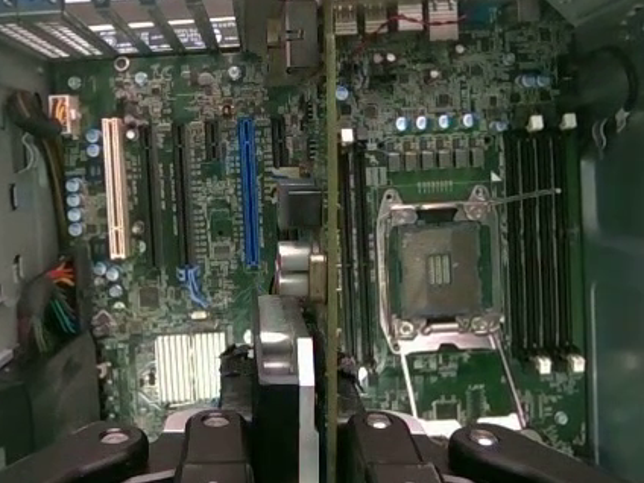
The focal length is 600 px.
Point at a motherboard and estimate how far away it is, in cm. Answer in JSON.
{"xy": [459, 262], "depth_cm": 37.3}
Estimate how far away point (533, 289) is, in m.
0.37
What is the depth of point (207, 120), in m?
0.37
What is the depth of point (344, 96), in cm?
36.8
